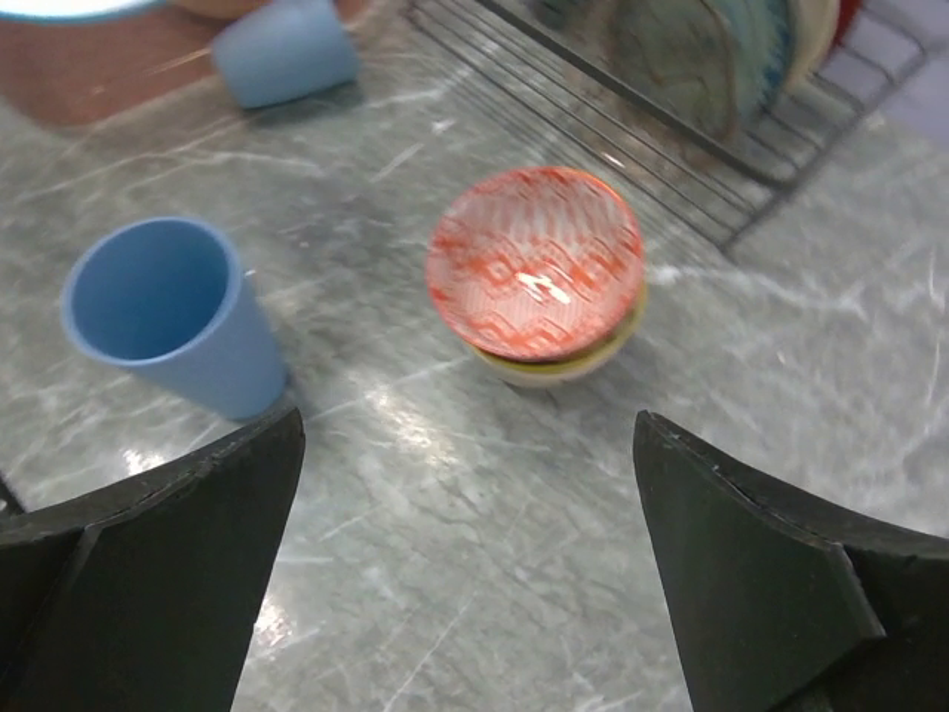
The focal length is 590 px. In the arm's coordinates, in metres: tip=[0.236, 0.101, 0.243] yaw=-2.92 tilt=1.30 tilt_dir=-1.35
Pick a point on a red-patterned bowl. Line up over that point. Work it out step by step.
Red-patterned bowl: pixel (536, 255)
Going straight down, the gripper lands at: (482, 540)
Error right in the image: about 0.034 m
Error up in the image: about 0.163 m
Image right, in the arm's axes = (cos(yaw), sin(yaw)) = (cos(-2.92), sin(-2.92)) = (-0.976, -0.220)
Image up, in the arm's axes = (-sin(yaw), cos(yaw)) = (0.220, -0.976)
Move = error right * image right + error up * image up = 0.034 * (-0.976, -0.220) + 0.163 * (0.220, -0.976) = (0.003, -0.167) m
Goal = tip + move = (0.236, 0.101) + (0.003, -0.167) = (0.239, -0.066) m
Distance to move = sqrt(0.003^2 + (-0.167)^2) = 0.167 m
Lined up before the move (within 0.02 m)? 0.167 >= 0.02, so no
